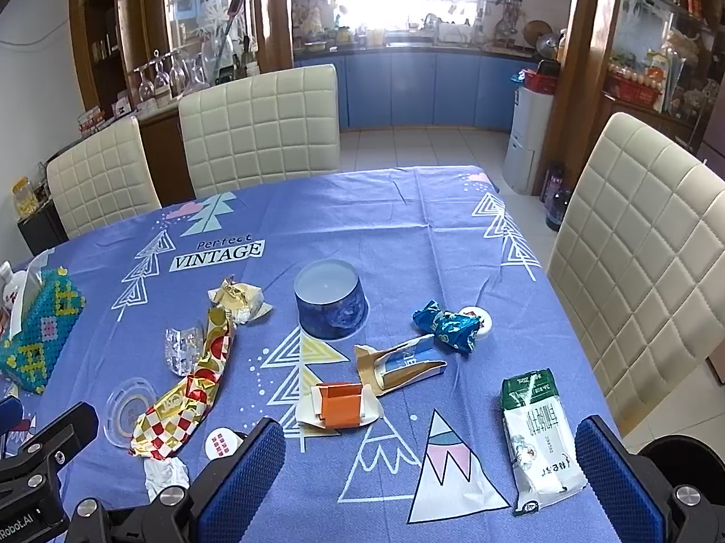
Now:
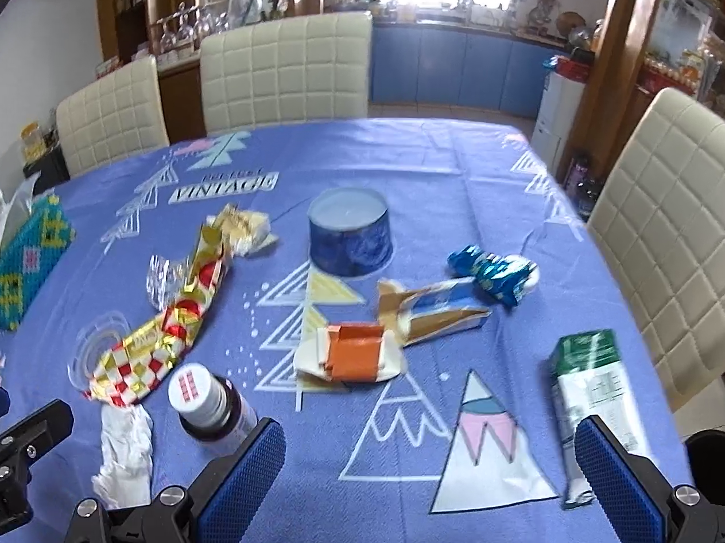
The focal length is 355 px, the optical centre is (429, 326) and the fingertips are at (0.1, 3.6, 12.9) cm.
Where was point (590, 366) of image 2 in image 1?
[529, 401]
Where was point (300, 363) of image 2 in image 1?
[301, 415]
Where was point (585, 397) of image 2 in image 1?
[526, 427]
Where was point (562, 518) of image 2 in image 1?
[513, 523]
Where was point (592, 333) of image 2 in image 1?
[530, 375]
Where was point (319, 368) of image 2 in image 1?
[316, 418]
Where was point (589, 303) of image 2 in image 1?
[538, 339]
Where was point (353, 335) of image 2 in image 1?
[339, 393]
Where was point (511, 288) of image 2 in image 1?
[465, 339]
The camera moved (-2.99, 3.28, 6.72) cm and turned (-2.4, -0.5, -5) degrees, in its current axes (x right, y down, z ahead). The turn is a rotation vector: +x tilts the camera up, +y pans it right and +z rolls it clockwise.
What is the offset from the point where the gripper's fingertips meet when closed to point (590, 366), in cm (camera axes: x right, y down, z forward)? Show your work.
In image 1: (529, 401)
Lens distortion: too large to triangulate
Estimated depth ≈ 23.2 cm
Right of the camera ≈ 11.5 cm
Down from the camera ≈ 2.8 cm
From the fingertips = (right, down, depth) - fingertips = (11.5, 2.8, 23.2) - (0.1, 3.6, 12.9) = (11.4, -0.8, 10.3) cm
Between the fingers? no
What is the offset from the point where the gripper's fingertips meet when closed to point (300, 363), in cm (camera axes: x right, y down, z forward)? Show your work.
In image 1: (301, 415)
Lens distortion: too large to triangulate
Estimated depth ≈ 24.3 cm
Right of the camera ≈ -9.3 cm
Down from the camera ≈ 2.7 cm
From the fingertips = (right, down, depth) - fingertips = (-9.3, 2.7, 24.3) - (0.1, 3.6, 12.9) = (-9.4, -0.9, 11.4) cm
Between the fingers? no
